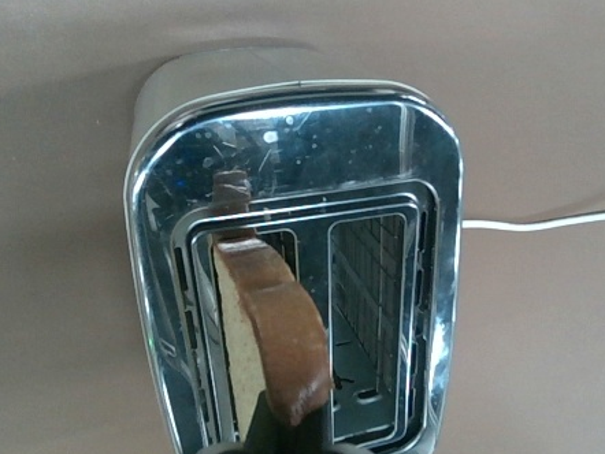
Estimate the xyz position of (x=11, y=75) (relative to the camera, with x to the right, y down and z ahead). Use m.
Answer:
(-0.185, -0.096, 0.346)

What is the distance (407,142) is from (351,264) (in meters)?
0.108

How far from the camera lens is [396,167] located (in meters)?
0.233

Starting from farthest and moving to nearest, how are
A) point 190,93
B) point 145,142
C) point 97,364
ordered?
point 97,364
point 190,93
point 145,142

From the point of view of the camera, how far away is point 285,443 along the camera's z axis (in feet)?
0.439

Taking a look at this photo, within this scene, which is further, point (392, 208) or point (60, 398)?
point (60, 398)

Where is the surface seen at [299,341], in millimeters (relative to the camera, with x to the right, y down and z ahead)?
(-1, 30, 139)

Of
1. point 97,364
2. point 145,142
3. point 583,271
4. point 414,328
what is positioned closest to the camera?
point 145,142

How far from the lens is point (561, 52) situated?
0.437 m

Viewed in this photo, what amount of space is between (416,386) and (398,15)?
0.266 m

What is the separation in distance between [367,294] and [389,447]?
0.302 ft

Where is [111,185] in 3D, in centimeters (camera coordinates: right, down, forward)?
(-13.7, -3.0, 38.8)

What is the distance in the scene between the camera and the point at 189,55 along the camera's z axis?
0.362 m

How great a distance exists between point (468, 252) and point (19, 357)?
39.2 cm

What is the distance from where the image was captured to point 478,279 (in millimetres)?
510

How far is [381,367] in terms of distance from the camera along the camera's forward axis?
31.8 cm

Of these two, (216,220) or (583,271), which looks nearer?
(216,220)

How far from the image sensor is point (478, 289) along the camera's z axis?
51.5 cm

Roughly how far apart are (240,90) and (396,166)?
0.243 ft

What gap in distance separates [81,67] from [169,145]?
187mm

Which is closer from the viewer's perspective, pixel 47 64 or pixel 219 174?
pixel 219 174

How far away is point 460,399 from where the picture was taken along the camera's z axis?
571 mm

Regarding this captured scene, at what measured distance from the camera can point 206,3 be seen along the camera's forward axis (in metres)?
0.358
